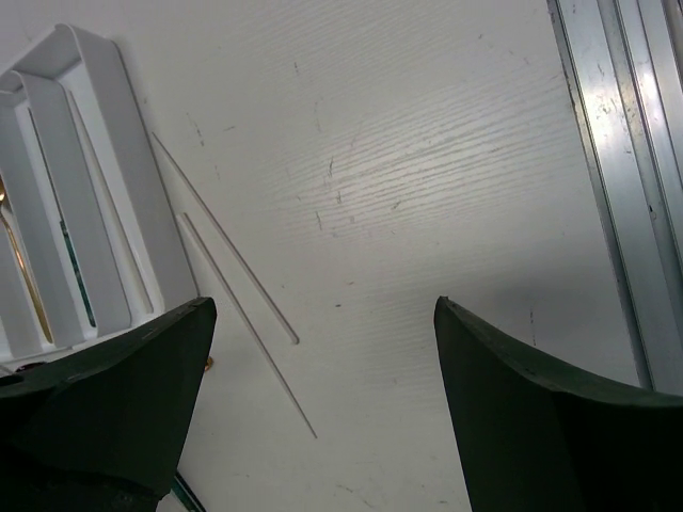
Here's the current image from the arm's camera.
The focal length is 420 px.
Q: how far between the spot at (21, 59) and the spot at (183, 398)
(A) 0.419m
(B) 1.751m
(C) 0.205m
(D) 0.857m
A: A
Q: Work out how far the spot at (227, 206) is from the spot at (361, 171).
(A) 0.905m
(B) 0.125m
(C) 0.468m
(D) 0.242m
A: B
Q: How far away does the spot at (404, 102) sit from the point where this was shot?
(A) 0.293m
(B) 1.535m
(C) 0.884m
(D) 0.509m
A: A
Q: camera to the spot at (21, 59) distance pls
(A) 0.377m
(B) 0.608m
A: A
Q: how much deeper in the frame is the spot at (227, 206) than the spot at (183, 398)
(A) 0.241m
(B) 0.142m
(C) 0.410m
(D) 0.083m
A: A
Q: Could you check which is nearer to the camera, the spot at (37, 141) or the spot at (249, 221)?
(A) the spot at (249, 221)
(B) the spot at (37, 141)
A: A
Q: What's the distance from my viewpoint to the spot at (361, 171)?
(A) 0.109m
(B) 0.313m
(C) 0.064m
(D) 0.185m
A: B
